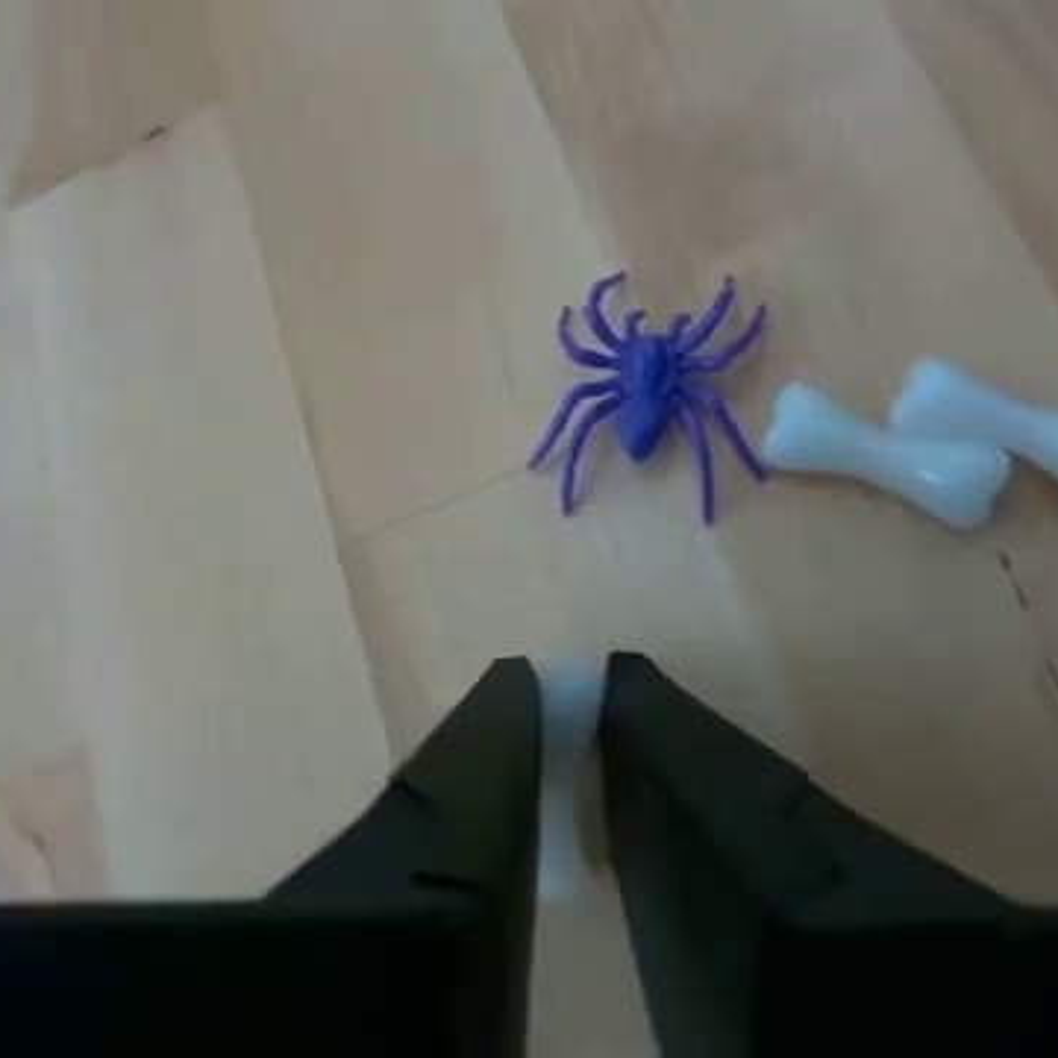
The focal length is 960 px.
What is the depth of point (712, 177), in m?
0.112
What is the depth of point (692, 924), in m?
0.073
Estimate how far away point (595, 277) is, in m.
0.115
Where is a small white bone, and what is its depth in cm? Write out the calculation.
Pixel: (944, 474)
Endpoints: (773, 418), (993, 492)
Apparent span = √((993 - 773)² + (492 - 418)²) = 232 px
True span ≈ 2.3 cm
Depth = focal length · true span / apparent span = 960 · 2.3 / 232 = 9.5 cm
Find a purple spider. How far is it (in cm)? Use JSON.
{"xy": [650, 395], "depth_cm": 10.8}
